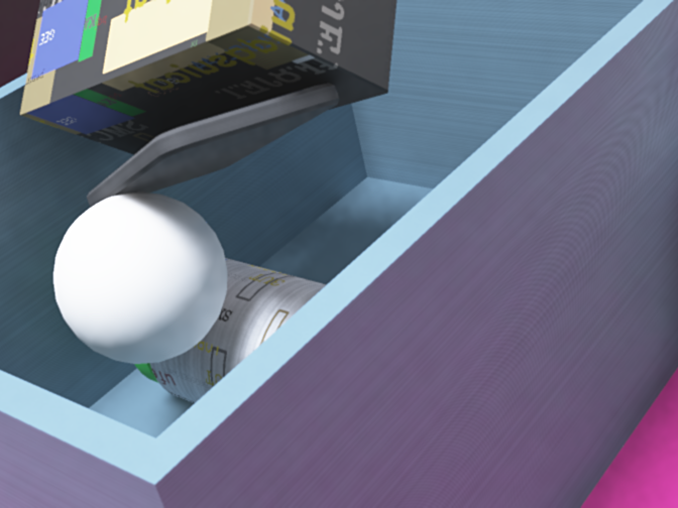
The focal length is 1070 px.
* **the ball at (140, 277) depth (centimetres):** 41.7
* **distance from the phone at (214, 143) to the ball at (140, 277) (centimetres):** 7.2
* **proximity winner the phone at (214, 143) vs pixel (88, 365):** phone at (214, 143)
